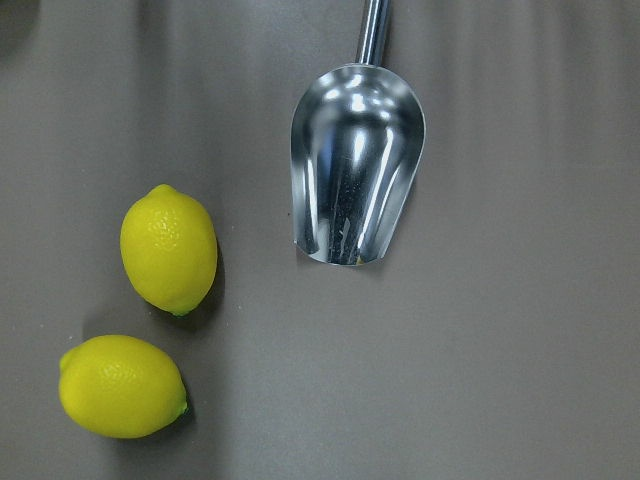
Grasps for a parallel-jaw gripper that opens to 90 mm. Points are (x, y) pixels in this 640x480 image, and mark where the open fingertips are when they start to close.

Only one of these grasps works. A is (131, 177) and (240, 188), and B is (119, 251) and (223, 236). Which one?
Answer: B

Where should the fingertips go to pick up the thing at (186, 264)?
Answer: [[113, 250], [229, 248]]

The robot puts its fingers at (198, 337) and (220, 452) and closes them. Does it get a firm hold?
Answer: No

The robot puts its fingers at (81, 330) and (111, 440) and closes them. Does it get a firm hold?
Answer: Yes

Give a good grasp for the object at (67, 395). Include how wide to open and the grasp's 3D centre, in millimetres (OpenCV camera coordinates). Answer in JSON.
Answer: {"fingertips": [[109, 324], [143, 440]], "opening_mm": 89, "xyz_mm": [-144, 106, 342]}

